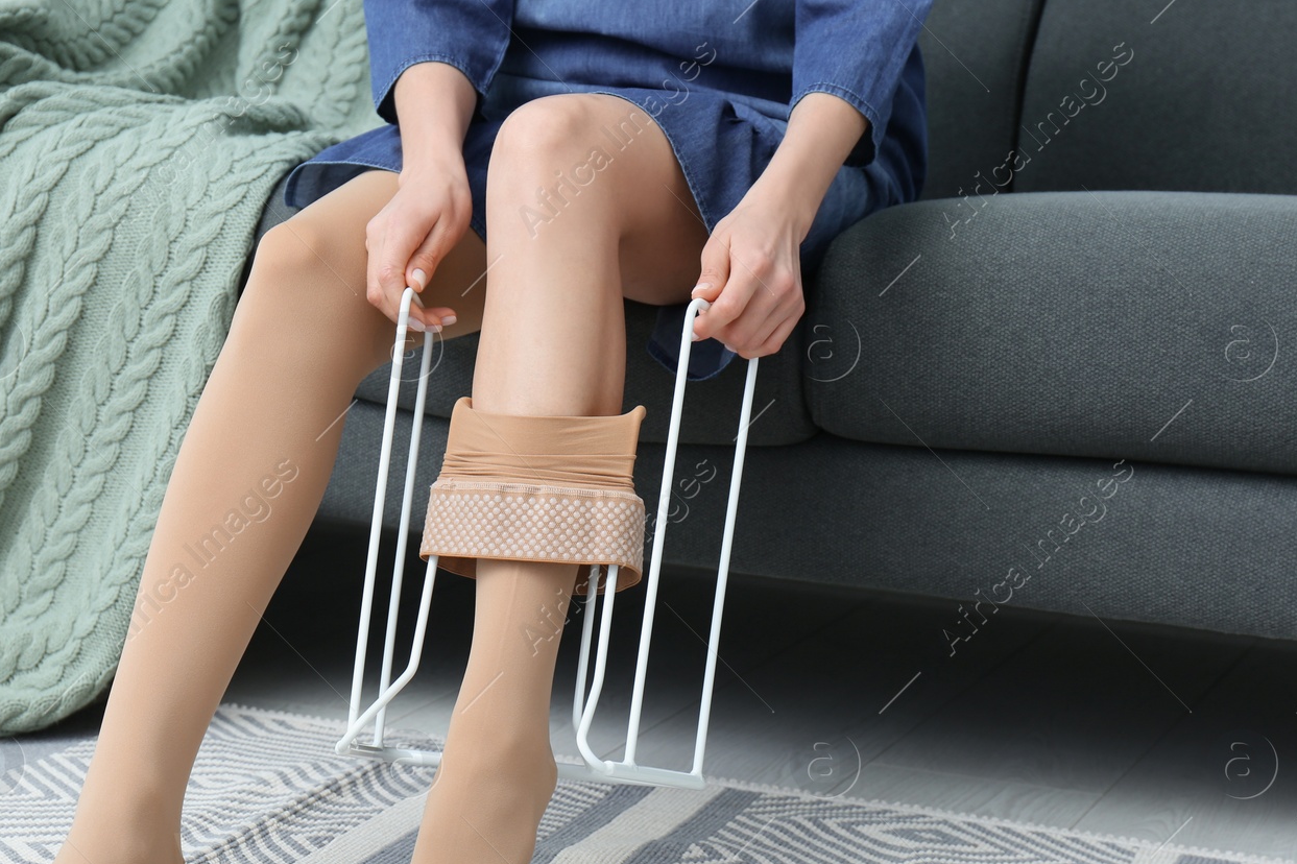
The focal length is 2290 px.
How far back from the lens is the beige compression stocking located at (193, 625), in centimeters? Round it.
Approx. 130 cm
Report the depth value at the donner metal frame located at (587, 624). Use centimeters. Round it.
Approx. 133 cm
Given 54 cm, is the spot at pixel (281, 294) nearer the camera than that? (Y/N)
N
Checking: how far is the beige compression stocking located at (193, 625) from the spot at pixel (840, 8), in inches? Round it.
Approx. 22 in
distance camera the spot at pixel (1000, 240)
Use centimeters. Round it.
Approx. 152 cm
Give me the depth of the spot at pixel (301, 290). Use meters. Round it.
Approx. 1.35 m
